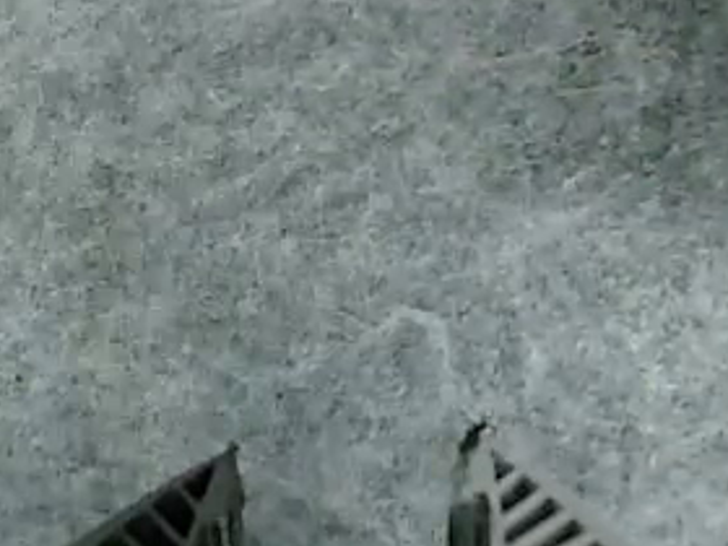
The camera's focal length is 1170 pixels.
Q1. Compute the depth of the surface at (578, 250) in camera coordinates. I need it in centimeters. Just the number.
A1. 17.3

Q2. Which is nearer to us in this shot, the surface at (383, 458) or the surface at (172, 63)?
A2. surface at (383, 458)

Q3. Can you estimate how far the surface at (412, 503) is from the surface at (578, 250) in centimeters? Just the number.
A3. 4.4

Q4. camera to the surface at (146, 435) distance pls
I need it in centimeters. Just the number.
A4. 17.5

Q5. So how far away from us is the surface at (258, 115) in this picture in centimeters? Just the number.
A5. 19.0

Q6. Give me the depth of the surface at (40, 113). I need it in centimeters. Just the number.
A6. 19.9

